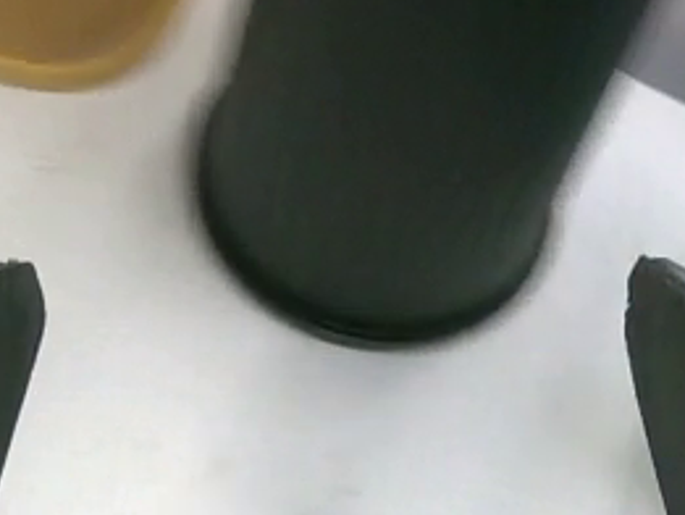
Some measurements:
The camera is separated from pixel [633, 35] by 43.9 centimeters.
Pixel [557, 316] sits 63.3 centimeters from the camera.
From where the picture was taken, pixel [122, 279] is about 59.1 centimeters away.
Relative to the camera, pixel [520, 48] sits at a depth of 41.1 centimeters.
